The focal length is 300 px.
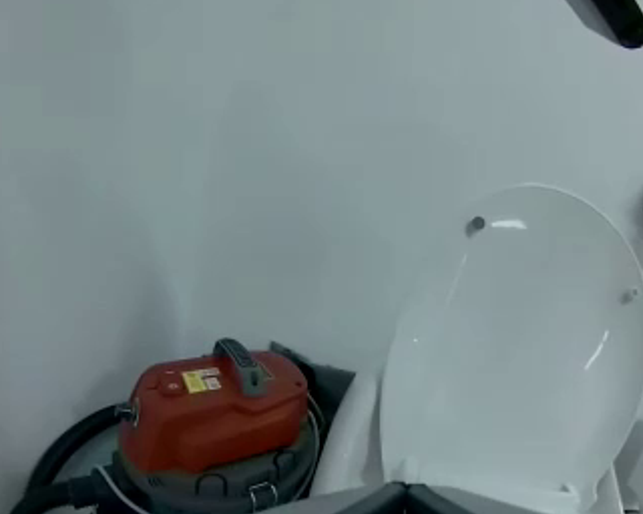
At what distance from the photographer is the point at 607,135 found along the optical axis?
54.2cm

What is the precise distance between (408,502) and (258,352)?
523 mm

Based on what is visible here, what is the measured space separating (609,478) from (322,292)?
665mm

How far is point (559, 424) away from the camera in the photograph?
0.885 feet

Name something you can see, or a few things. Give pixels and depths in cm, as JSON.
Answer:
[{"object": "red vacuum cleaner", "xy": [220, 410], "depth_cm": 38.4}]

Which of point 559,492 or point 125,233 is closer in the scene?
point 559,492

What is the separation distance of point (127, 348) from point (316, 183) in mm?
548

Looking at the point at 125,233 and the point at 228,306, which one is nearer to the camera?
the point at 125,233

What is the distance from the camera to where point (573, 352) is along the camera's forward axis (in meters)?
0.289

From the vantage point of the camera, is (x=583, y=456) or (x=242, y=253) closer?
(x=583, y=456)

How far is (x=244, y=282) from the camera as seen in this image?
0.764 m

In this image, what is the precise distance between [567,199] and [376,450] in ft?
1.317

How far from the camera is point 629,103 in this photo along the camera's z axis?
521 millimetres

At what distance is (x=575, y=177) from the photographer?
56.8 cm

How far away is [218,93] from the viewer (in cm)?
74.3

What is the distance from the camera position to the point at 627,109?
52.4 centimetres

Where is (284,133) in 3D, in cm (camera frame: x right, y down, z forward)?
(-9.1, -28.8, 73.5)

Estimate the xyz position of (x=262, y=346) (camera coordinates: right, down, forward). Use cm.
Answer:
(-15.5, 21.9, 75.7)
